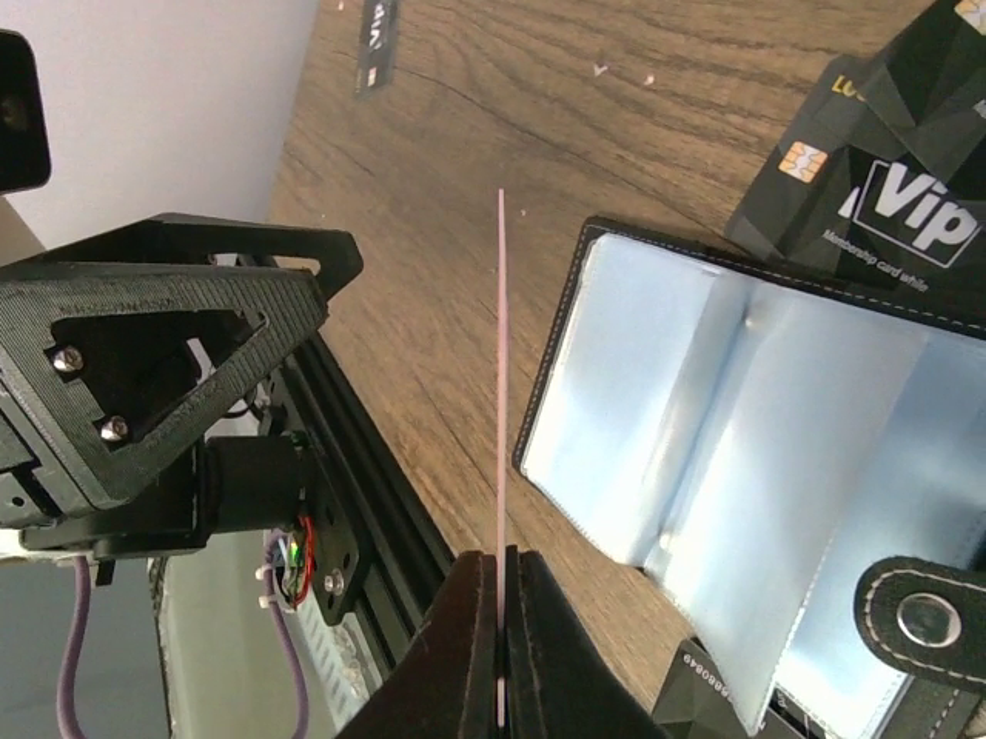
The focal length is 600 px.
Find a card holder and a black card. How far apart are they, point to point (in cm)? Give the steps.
Card holder: at (755, 438), depth ≈ 15.9 cm
Black card: at (922, 83), depth ≈ 14.3 cm
Gap across the image ≈ 9.3 cm
Depth gap = 15.9 − 14.3 = 1.6 cm
Distance = √(gap across the image² + depth gap²) = √(9.3² + 1.6²) = 9.4 cm
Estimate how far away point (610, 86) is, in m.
0.223
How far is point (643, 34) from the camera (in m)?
0.213
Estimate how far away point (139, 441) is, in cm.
15.9
